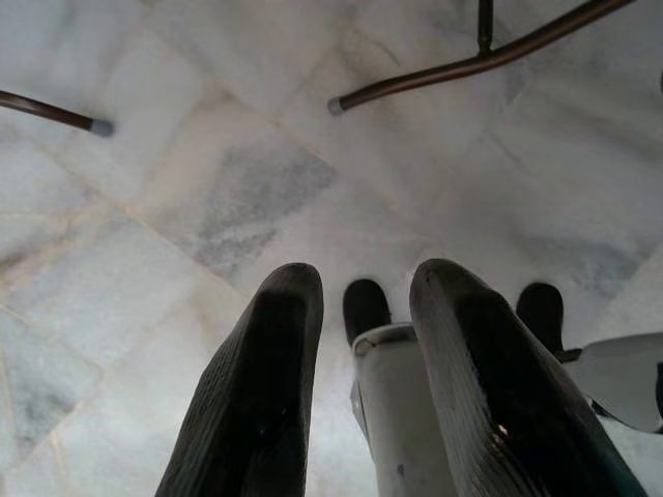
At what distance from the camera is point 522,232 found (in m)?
0.678

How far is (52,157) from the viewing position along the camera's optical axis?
699 millimetres

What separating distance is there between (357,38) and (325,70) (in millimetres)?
76

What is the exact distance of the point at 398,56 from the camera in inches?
27.35

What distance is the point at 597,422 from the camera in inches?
2.46

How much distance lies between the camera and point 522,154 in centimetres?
68.5

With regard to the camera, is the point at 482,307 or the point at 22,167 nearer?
the point at 482,307

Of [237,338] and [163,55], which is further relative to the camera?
[163,55]

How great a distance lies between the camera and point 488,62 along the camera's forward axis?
53.1 cm

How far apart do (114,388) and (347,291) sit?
1.315 feet

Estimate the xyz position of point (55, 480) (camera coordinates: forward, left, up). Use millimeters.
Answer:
(674, 444, -369)

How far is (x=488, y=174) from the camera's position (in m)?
0.683

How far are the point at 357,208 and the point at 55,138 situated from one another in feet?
1.678

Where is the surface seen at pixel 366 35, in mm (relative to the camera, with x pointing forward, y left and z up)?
(701, -48, 348)

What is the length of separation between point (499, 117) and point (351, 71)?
25.0 cm

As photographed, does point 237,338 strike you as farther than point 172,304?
No

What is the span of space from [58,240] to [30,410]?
0.899 ft

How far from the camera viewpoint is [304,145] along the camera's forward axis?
687 mm

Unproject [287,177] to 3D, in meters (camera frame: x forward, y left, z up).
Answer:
(0.685, 0.078, 0.112)

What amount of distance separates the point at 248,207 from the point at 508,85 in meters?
0.463

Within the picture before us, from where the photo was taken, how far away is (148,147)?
69.3 cm
